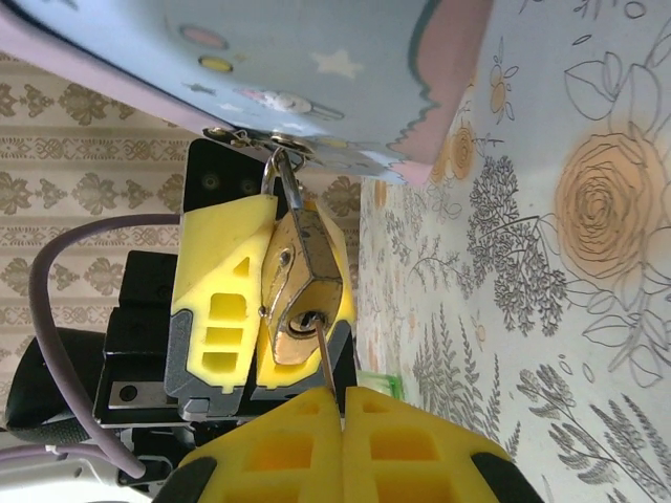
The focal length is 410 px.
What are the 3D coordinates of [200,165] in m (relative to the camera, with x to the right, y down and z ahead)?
(-0.065, -0.041, 0.192)

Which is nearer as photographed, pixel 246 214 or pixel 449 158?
pixel 246 214

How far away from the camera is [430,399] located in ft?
0.866

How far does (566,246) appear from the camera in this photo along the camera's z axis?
124mm

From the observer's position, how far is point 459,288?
0.697 ft

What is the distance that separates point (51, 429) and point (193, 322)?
142 mm

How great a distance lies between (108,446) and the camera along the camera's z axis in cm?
15.7

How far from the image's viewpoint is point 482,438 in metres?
0.067

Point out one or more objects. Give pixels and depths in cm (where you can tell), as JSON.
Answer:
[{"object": "pale blue tin box", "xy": [315, 64]}, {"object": "keyhole", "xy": [303, 324], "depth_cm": 10.0}, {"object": "thin dark metal key", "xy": [325, 367]}, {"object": "small brass-gold padlock", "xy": [303, 279], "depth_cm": 9.2}]

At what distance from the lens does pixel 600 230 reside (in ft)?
0.359

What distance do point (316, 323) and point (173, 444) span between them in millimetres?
150

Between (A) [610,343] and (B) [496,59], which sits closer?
(A) [610,343]

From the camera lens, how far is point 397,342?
1.183ft

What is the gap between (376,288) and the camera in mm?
468

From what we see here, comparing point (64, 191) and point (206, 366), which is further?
point (64, 191)

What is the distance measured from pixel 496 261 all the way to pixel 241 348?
0.109m

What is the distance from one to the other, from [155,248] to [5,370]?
363 millimetres

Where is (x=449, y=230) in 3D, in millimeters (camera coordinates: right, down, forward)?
(62, -12, 229)
